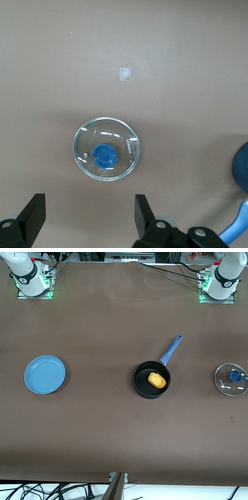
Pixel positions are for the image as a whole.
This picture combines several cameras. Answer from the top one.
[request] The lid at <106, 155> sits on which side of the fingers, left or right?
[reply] Easy: right.
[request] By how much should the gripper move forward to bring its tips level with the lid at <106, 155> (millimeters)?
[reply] That'd be 300 mm.
